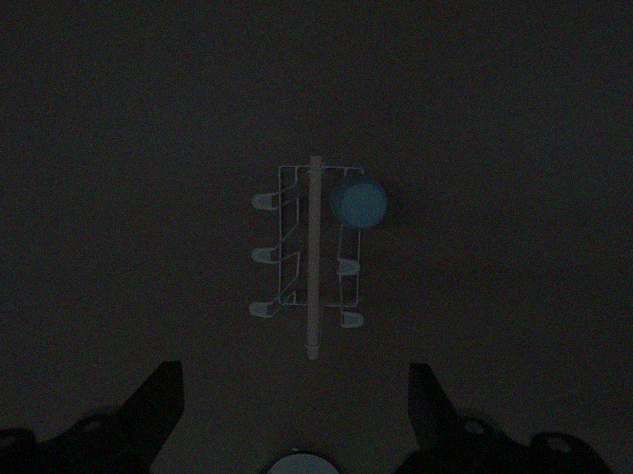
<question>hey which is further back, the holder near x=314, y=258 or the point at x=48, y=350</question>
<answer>the point at x=48, y=350</answer>
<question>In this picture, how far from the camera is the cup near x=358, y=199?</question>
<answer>44.9cm</answer>
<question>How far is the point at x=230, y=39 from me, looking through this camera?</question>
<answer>57.3cm</answer>
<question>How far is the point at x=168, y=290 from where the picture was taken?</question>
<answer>65.9cm</answer>
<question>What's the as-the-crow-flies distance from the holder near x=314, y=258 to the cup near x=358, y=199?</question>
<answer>8.6cm</answer>
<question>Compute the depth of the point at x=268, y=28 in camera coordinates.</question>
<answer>56.7cm</answer>
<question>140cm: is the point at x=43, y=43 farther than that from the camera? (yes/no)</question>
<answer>no</answer>
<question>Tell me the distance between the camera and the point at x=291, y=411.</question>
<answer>69.4cm</answer>
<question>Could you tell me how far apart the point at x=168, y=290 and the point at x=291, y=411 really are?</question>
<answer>30.8cm</answer>
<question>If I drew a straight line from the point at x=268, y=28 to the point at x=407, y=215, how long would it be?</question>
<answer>35.5cm</answer>
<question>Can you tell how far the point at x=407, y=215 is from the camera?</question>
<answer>61.3cm</answer>
